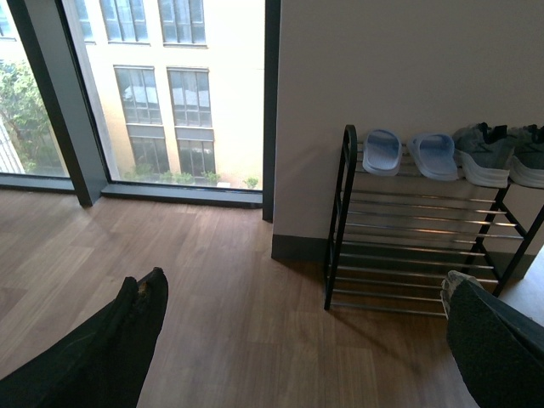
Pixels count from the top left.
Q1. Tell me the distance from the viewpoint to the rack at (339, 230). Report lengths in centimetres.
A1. 82.5

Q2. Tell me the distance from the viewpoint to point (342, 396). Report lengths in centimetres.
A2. 80.3

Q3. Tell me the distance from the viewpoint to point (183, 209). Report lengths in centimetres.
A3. 144.4

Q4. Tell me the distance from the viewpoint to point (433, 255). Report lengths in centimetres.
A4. 102.8

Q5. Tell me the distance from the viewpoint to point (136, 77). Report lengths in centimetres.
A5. 126.3

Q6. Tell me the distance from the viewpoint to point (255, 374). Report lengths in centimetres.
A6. 85.7

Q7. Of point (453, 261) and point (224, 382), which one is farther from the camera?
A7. point (453, 261)

